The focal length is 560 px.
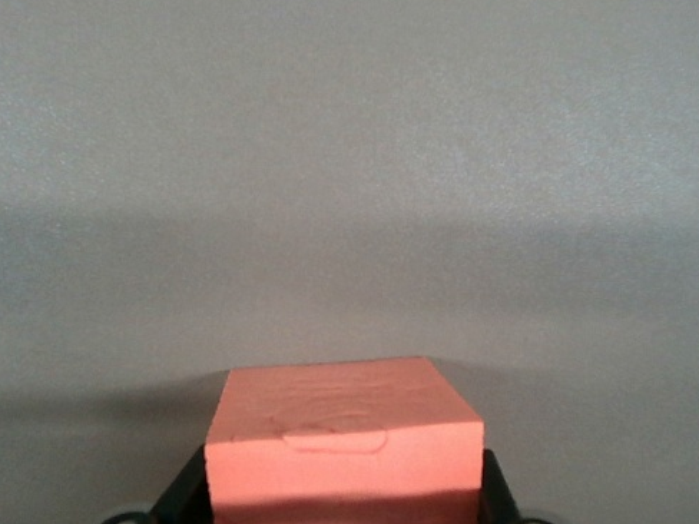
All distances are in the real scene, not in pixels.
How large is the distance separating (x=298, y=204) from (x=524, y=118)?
0.07 m

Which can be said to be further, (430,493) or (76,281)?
(76,281)

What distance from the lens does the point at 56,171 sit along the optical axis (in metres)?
0.16

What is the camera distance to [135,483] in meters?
0.17

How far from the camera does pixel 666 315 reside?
0.592ft

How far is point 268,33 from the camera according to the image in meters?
0.16

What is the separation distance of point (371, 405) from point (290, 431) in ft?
0.07

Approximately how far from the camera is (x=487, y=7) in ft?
0.55

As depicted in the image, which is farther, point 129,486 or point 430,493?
point 129,486

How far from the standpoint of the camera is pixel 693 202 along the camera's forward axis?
178 millimetres

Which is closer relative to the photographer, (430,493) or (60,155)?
(430,493)

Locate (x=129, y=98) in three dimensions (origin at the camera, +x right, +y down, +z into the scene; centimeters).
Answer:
(-6.1, -4.6, 16.0)

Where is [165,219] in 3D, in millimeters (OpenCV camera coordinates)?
(-53, -12, 164)

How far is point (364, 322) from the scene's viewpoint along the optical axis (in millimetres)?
171

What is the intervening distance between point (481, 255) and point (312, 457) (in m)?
0.09

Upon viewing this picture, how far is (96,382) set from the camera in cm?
16.6

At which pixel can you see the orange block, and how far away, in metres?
[343, 466], 0.121 metres
